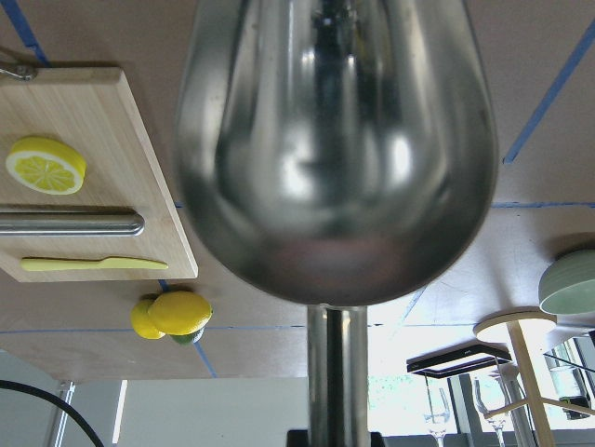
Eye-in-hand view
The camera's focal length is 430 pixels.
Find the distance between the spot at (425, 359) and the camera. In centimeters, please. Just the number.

104.1

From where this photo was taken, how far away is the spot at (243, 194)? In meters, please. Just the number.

0.112

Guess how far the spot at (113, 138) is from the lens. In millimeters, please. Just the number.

356

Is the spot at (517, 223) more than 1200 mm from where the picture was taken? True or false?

False.

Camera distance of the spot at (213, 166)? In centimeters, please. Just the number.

11.6

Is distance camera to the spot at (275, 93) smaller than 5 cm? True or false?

False.

